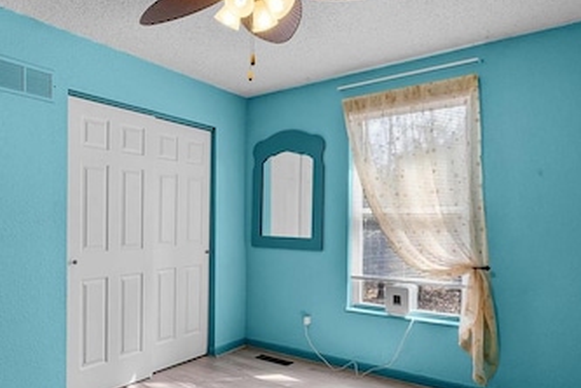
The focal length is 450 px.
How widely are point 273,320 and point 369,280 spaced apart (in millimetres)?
1007

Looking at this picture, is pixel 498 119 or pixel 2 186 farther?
pixel 498 119

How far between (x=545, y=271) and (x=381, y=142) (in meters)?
1.39

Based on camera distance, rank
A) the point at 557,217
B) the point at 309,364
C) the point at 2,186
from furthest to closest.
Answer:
the point at 309,364, the point at 557,217, the point at 2,186

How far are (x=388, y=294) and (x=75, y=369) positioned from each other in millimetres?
2386

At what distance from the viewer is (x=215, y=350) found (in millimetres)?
3944

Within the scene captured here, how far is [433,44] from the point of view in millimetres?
3394

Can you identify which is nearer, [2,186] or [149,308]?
[2,186]

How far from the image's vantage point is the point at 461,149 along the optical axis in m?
3.45

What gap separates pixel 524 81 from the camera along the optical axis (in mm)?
3338

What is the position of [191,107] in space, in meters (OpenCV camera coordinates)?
(-0.88, -0.74, 3.79)

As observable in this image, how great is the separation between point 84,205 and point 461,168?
2657 millimetres

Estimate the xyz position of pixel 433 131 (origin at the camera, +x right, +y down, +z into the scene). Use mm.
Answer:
(989, -435, 3530)

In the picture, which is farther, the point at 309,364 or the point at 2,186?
the point at 309,364

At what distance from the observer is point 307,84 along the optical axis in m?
4.14

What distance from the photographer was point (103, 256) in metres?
3.01

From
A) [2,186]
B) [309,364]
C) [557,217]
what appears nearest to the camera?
[2,186]

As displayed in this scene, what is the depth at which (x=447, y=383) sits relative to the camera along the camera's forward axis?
341 centimetres

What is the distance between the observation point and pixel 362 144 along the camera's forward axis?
3783 millimetres

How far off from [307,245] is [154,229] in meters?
1.39

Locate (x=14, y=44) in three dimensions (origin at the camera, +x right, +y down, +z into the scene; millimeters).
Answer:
(-1646, -890, 2453)

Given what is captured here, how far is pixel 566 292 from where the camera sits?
10.3 feet

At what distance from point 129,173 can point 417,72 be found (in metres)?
2.28
